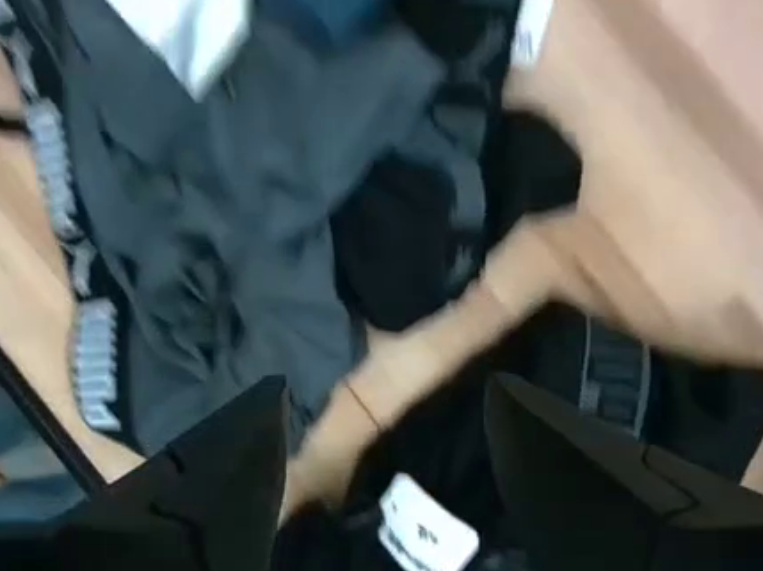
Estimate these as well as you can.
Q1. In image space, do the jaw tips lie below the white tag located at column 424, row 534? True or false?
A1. false

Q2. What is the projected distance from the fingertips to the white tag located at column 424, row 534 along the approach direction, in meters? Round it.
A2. 0.11 m

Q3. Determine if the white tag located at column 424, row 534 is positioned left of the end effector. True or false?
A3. false

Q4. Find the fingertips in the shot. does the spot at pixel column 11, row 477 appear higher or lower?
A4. lower

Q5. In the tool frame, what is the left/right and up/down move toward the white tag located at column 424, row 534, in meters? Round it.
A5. 0.02 m to the right, 0.13 m down

